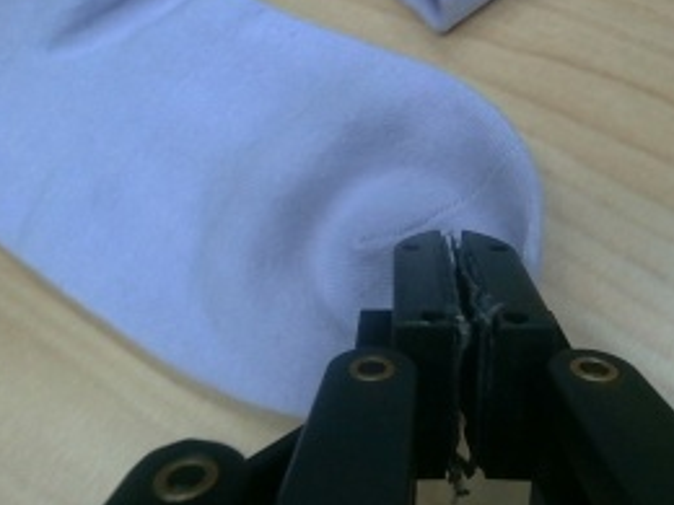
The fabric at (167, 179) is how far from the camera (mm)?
125 mm
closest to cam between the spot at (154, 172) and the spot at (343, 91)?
The spot at (343, 91)
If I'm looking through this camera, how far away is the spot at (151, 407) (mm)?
114 mm
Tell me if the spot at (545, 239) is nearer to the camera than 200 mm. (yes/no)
Yes
